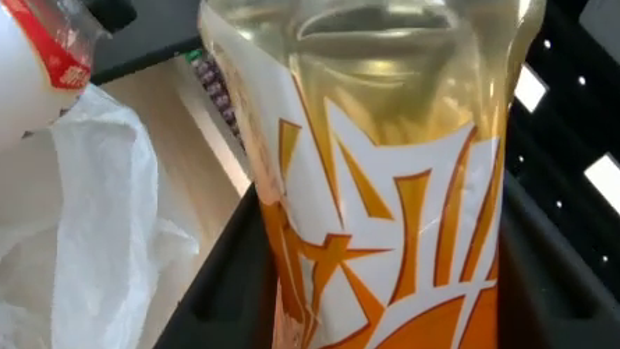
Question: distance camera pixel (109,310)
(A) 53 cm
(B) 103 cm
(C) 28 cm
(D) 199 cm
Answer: (C)

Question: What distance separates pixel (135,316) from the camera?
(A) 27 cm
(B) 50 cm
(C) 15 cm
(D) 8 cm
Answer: (A)

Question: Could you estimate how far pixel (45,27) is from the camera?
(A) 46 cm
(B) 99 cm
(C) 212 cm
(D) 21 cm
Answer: (D)

